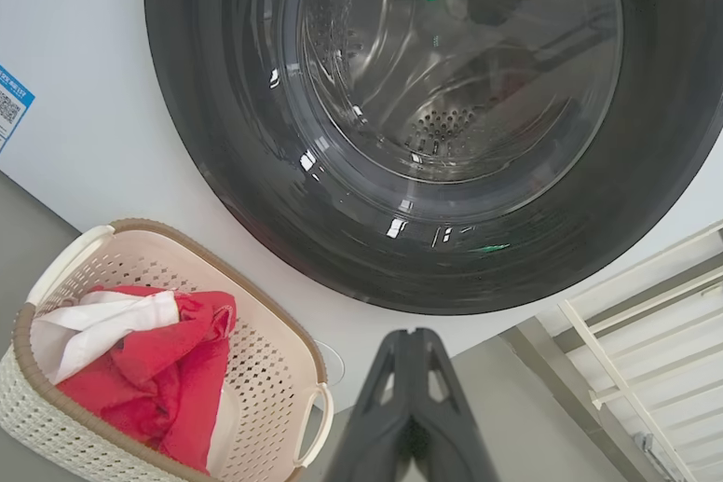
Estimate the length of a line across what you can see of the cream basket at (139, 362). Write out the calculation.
Actual span ≈ 28.0 cm
Edges: (30, 292), (303, 468)
Apparent span = sqrt((303 - 30)^2 + (468 - 292)^2) = 325 px
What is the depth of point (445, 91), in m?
0.438
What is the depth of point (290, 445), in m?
0.482
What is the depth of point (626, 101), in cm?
38.3
